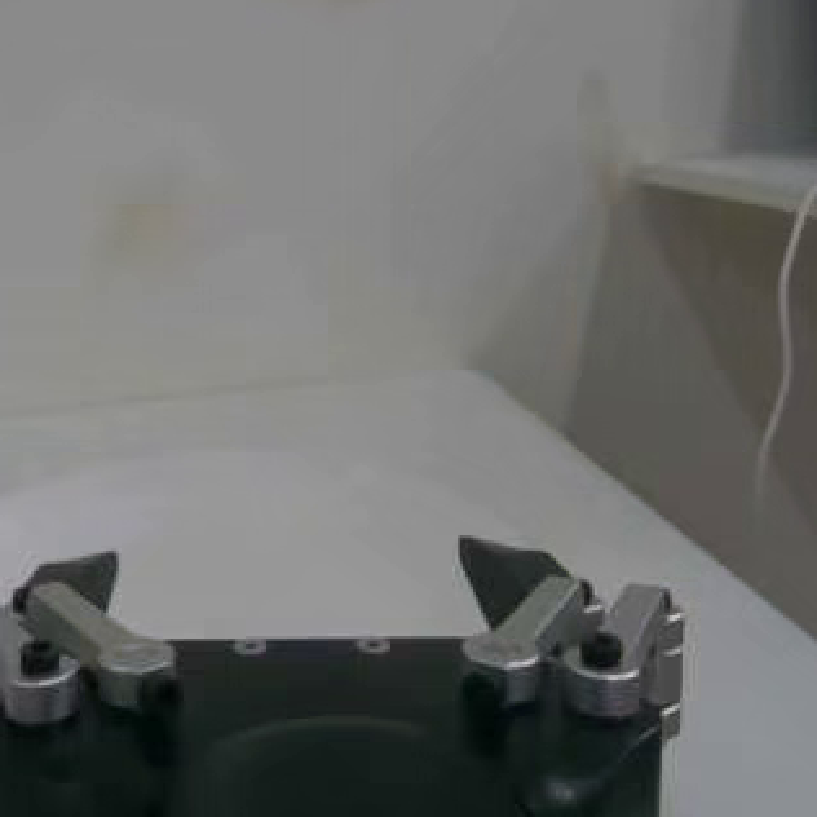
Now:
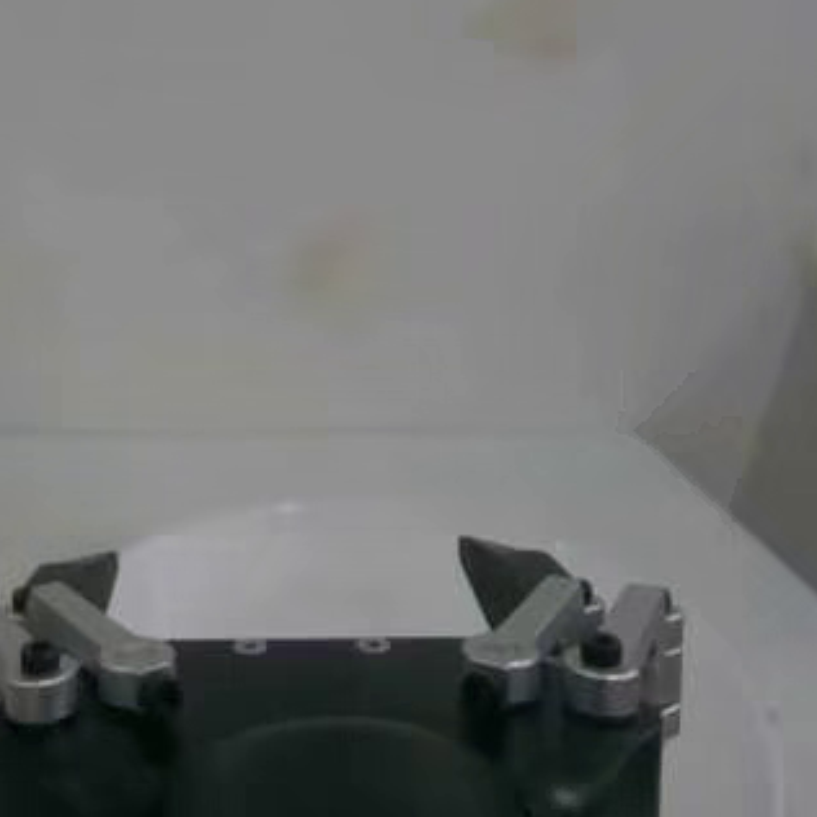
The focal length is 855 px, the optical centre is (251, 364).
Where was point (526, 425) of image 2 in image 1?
[360, 367]
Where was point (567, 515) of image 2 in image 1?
[398, 447]
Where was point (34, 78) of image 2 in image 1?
out of view
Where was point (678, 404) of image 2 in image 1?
[503, 331]
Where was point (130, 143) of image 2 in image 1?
out of view
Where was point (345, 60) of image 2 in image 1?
[135, 8]
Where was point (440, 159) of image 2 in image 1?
[245, 104]
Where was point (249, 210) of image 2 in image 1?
[54, 172]
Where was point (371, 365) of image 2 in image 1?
[199, 322]
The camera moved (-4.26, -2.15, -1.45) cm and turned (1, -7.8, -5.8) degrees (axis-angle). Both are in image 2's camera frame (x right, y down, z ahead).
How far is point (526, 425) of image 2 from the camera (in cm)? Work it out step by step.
In image 1: (360, 367)
Lens distortion: small
Without the rotation = (360, 367) rotated by (-1, 7.8, 5.8) degrees = (479, 400)
Parallax in x = 479 − 526 = -47 px
Pixels from centre = 479 − 251 = 228 px
Depth = (focal length × move right − pixels from centre × move ahead) / parallax = (855 × (-4.26) − 228 × (-1.45)) / (-47) = (-3642.3 − (-330.6)) / (-47) = -3311.7 / (-47) = 70.5 cm
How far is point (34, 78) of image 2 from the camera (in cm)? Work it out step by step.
In image 1: out of view, so can't triangulate
Depth by eye ≈ 62.9 cm
